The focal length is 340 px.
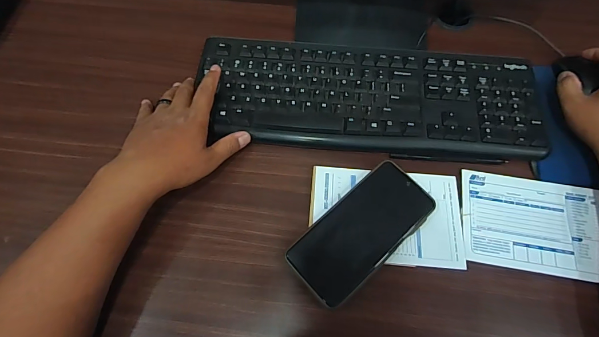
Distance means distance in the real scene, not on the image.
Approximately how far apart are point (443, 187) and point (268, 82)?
0.819 feet

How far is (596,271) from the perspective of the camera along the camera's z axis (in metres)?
0.362

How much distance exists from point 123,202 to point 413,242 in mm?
294

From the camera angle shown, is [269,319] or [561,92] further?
[561,92]

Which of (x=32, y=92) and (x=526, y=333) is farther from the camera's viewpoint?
(x=32, y=92)

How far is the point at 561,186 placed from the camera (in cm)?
40.3

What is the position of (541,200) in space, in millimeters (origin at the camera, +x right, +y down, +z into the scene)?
(281, 37, 395)

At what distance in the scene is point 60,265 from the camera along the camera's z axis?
0.957 feet

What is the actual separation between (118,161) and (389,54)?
352 mm

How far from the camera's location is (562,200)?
1.291 feet

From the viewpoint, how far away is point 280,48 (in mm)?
460

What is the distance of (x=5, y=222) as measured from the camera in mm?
383

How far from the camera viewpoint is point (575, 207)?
39.1 centimetres

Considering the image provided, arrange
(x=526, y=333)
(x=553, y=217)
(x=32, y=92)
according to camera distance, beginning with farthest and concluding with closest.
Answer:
1. (x=32, y=92)
2. (x=553, y=217)
3. (x=526, y=333)

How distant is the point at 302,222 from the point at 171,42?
332 millimetres

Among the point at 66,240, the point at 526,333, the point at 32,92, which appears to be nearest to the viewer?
the point at 66,240

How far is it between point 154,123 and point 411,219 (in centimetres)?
29.5

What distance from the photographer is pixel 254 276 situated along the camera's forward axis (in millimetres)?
359

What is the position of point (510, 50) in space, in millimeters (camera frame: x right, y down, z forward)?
(302, -170, 488)

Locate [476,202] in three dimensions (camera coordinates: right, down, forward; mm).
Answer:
(204, 39, 391)

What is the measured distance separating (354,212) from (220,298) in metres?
0.167

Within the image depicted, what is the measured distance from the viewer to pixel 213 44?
0.467m
